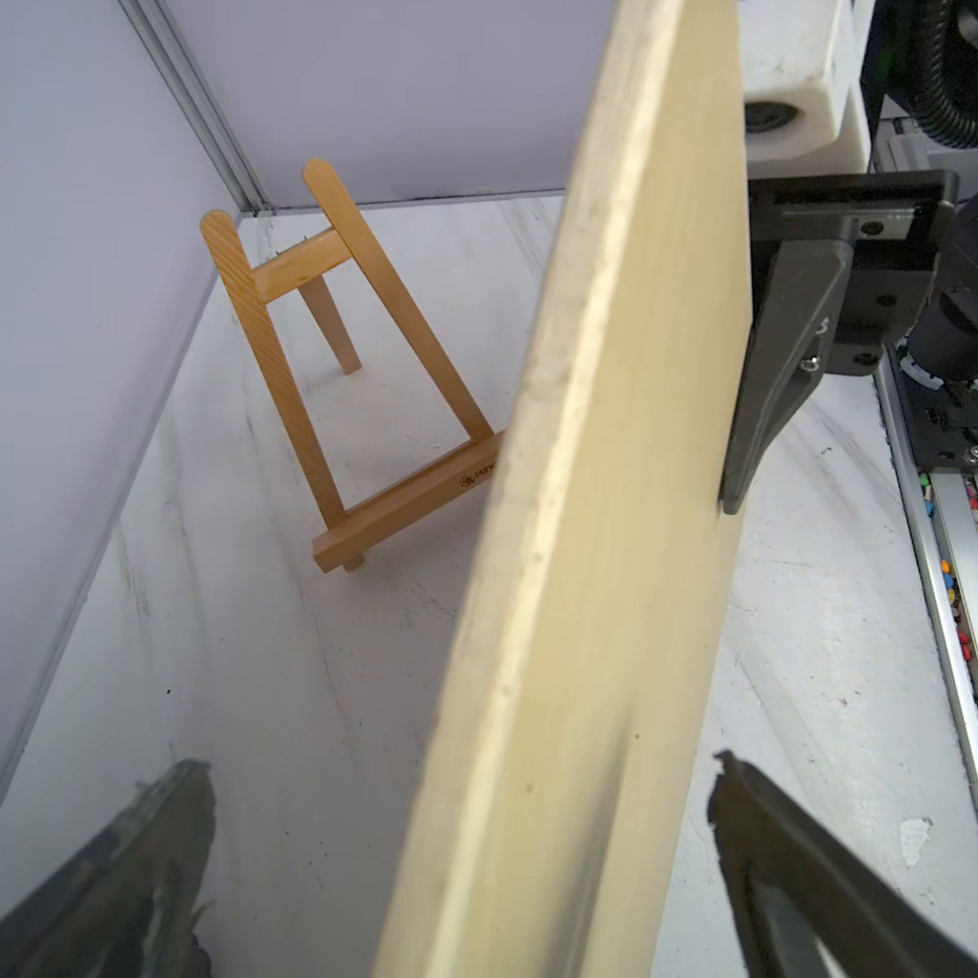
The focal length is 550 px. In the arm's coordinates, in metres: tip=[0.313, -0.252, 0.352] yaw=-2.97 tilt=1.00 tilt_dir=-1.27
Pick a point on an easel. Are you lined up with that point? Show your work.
Easel: at (413, 504)
Where the gripper would land if it went straight down: (472, 792)
Error right in the image ≈ -0.106 m
Error up in the image ≈ 0.204 m
Image right, in the arm's axes = (cos(yaw), sin(yaw)) = (cos(-2.97), sin(-2.97)) = (-0.985, -0.171)
Image up, in the arm's axes = (-sin(yaw), cos(yaw)) = (0.171, -0.985)
Move = error right · image right + error up · image up = -0.106 · (-0.985, -0.171) + 0.204 · (0.171, -0.985) = (0.139, -0.183) m
Goal = tip + move = (0.313, -0.252) + (0.139, -0.183) = (0.452, -0.435) m
Distance to move = √(0.139² + (-0.183)²) = 0.230 m
Lined up (within 0.02 m)? 0.230 ≥ 0.02, so no
